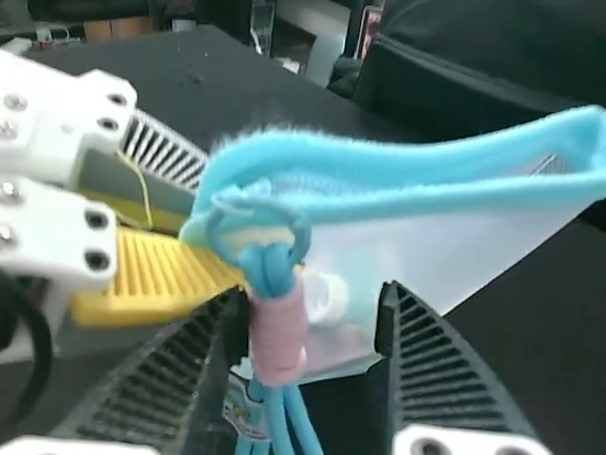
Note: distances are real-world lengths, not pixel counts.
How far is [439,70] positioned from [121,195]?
0.464 metres

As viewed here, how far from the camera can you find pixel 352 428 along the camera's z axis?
275mm

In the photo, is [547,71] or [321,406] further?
[547,71]

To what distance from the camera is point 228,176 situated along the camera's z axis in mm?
134

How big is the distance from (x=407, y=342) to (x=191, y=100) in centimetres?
47.1

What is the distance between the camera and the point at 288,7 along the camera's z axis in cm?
221.4

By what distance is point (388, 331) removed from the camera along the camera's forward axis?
122 mm

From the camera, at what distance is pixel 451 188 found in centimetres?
14.8

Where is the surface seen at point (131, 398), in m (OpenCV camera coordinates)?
(-0.030, 0.030, 0.089)

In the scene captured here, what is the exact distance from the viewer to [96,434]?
0.263 ft

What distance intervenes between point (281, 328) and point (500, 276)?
29.2 cm

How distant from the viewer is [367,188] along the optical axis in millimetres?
144

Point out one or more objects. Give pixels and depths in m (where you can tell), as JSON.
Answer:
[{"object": "dark upholstered seat", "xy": [492, 30], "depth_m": 0.536}, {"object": "small pink bead", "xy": [276, 334], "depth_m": 0.132}, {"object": "blue pull cord", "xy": [269, 235]}]

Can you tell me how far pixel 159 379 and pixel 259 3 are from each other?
233.5cm

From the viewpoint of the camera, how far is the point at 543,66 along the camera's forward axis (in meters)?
0.527

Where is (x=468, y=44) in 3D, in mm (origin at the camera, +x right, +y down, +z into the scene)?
(182, -202, 551)

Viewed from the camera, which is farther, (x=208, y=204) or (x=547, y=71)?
(x=547, y=71)
